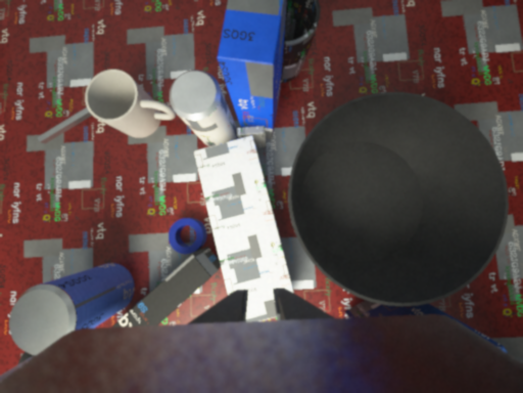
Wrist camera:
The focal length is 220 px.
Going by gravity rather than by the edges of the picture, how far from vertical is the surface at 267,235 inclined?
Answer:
90°.
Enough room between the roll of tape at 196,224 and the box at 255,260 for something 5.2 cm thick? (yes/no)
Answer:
No.
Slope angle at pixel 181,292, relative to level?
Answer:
0°.
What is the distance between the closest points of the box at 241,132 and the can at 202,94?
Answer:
0.7 cm.
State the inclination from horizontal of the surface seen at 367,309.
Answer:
90°.
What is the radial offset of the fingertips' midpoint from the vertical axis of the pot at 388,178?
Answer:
15.8 cm.
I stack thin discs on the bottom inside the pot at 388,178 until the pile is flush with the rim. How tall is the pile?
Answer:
9.3 cm.
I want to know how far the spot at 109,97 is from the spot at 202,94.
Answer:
20.9 cm.
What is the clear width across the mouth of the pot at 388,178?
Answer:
22.6 cm.
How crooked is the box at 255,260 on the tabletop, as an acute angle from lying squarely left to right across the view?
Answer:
75°.
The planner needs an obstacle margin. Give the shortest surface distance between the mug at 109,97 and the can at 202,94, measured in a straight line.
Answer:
4.2 cm.
